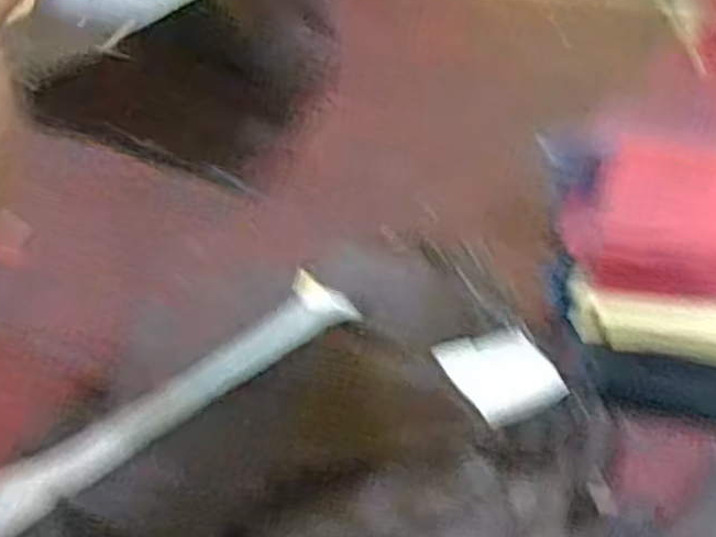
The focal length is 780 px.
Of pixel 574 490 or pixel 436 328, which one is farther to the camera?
pixel 436 328

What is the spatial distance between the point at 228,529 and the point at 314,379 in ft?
0.470

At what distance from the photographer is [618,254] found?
0.688m

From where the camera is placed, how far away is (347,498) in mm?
625

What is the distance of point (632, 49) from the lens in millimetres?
1380

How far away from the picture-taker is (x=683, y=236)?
67.0 cm

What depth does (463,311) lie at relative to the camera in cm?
85.5

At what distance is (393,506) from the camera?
2.076ft

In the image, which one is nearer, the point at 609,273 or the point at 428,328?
the point at 609,273

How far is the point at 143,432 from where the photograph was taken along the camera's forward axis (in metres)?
0.794

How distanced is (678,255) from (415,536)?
343 millimetres

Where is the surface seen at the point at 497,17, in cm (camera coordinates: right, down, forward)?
(25.7, -44.2, 143.2)

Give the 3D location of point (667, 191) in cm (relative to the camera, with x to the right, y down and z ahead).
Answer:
(27.4, -6.9, 66.6)

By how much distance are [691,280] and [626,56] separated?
31.42 inches

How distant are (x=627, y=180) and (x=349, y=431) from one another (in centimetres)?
32.6

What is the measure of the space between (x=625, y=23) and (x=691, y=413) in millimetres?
945

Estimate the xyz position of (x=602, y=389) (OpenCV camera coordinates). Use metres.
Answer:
(0.262, 0.129, 0.794)

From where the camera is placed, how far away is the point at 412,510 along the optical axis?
63.5 centimetres

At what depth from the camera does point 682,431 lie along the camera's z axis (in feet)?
2.415

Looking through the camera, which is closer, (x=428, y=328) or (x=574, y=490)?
(x=574, y=490)

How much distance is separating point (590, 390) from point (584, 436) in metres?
0.071
